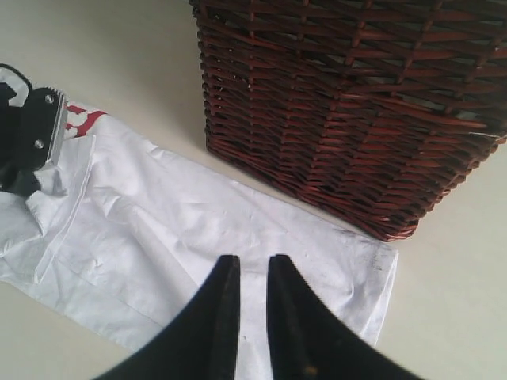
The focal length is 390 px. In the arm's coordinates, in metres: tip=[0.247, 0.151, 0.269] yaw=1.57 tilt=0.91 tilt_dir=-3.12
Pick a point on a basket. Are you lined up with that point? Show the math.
Basket: at (363, 107)
Where the gripper would land, going straight down: (252, 374)
Error right in the image ≈ 0.088 m
Error up in the image ≈ 0.179 m
Image right, in the arm's axes = (cos(yaw), sin(yaw)) = (cos(1.57), sin(1.57)) = (0.001, 1.000)
Image up, in the arm's axes = (-sin(yaw), cos(yaw)) = (-1.000, 0.001)
Move = error right · image right + error up · image up = 0.088 · (0.001, 1.000) + 0.179 · (-1.000, 0.001) = (-0.179, 0.088) m
Target = tip + move = (0.247, 0.151) + (-0.179, 0.088) = (0.068, 0.239) m
Distance to move = √((-0.179)² + 0.088²) = 0.199 m
Lined up (within 0.02 m)? 0.199 ≥ 0.02, so no
